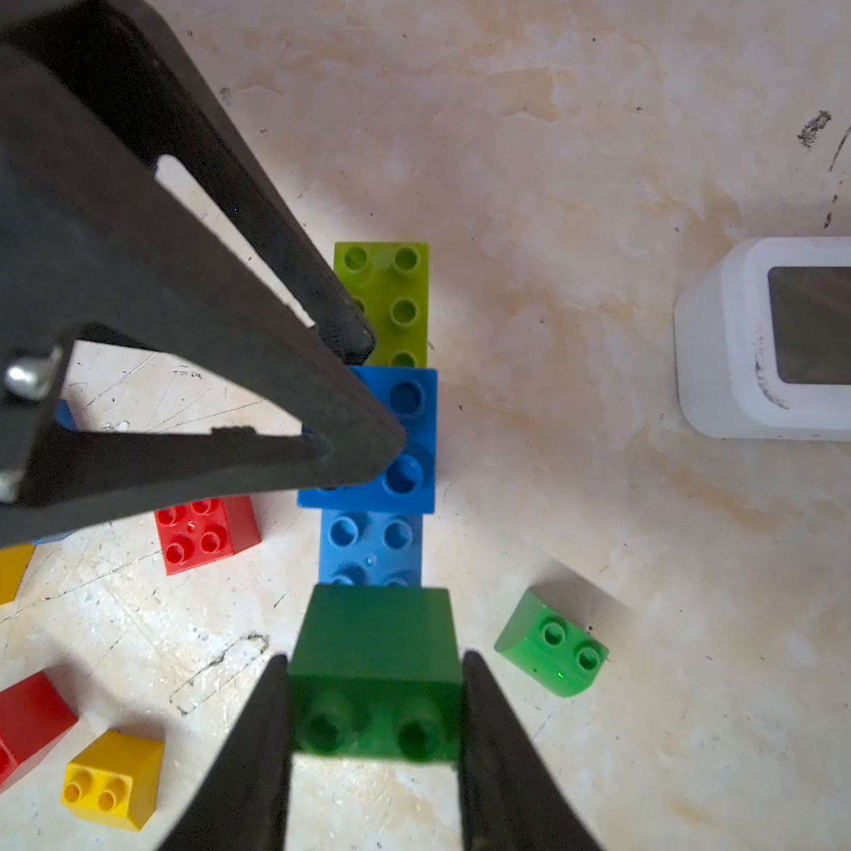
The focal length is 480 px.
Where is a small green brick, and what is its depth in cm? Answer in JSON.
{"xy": [553, 651], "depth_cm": 19.8}
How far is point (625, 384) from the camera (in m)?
0.24
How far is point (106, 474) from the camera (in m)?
0.08
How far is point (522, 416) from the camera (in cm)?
24.0
